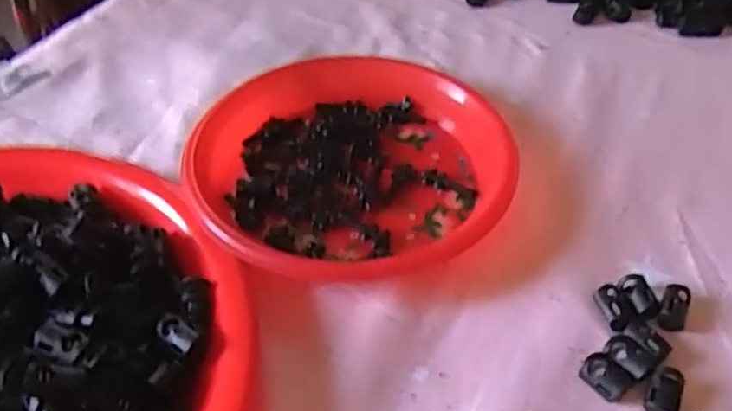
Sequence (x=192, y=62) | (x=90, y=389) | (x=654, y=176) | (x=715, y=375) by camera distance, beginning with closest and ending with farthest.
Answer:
1. (x=90, y=389)
2. (x=715, y=375)
3. (x=654, y=176)
4. (x=192, y=62)

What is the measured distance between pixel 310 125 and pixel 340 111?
0.069ft

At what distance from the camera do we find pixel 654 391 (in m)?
0.271

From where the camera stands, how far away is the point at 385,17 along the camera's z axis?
472 millimetres

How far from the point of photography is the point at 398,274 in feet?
1.065

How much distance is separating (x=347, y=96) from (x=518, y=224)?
0.132 m

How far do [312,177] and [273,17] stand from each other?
0.532ft

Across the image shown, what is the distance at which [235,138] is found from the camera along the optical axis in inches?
14.78

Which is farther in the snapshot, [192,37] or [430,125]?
[192,37]

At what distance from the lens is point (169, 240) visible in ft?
1.060

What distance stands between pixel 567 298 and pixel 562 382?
4.3cm

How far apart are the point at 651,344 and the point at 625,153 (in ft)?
0.427

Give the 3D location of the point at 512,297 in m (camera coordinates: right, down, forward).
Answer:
(0.068, 0.042, 0.314)

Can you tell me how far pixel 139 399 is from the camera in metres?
0.264

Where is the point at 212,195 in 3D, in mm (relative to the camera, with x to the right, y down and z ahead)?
(-77, -5, 348)

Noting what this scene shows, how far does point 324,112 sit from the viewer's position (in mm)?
400

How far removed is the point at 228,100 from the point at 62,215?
0.105m

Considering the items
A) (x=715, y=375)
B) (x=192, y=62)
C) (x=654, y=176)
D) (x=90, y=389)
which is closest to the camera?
(x=90, y=389)

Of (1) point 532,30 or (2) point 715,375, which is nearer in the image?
(2) point 715,375

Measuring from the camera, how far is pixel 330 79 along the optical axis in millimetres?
412

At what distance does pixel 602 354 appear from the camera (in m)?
0.284

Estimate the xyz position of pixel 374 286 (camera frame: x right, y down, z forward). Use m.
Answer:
(0.004, 0.038, 0.319)

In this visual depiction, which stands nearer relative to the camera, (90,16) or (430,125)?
(430,125)
